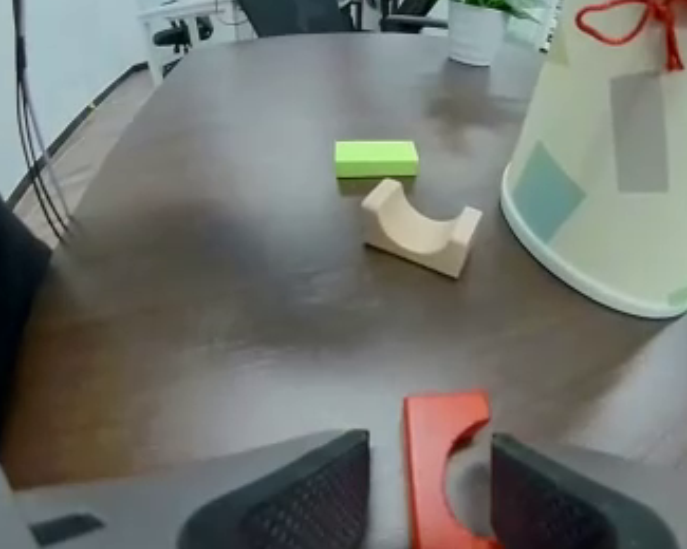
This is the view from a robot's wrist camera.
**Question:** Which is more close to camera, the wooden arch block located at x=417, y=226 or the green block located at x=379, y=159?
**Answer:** the wooden arch block

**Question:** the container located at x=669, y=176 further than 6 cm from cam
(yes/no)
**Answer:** yes

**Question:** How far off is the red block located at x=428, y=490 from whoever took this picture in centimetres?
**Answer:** 10.4 cm

